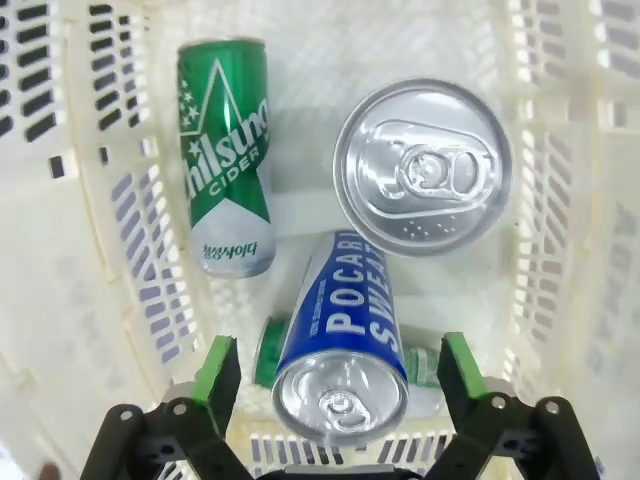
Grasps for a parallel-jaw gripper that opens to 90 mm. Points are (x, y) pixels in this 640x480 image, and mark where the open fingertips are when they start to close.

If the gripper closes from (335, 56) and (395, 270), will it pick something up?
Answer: Yes

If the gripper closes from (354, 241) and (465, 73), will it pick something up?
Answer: Yes

